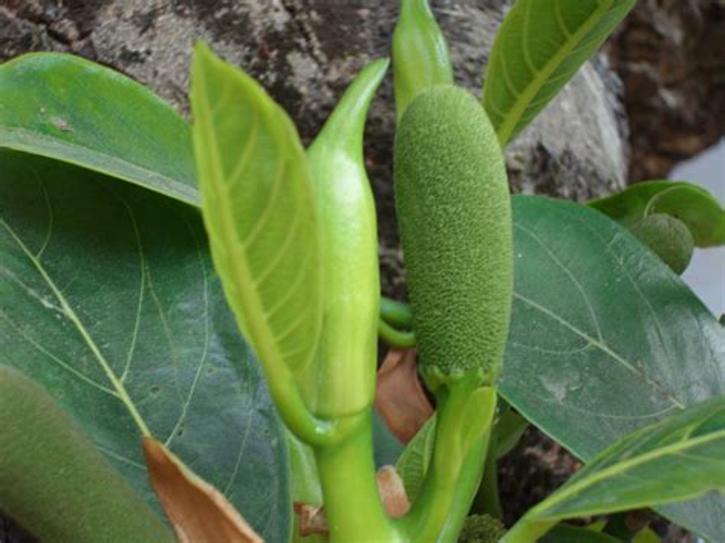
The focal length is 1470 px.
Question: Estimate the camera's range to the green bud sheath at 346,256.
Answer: 26 cm

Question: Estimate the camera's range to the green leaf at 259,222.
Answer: 23 cm

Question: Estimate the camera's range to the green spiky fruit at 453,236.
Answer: 26 cm

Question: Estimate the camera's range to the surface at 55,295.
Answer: 30 cm

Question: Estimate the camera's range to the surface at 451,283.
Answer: 26 cm

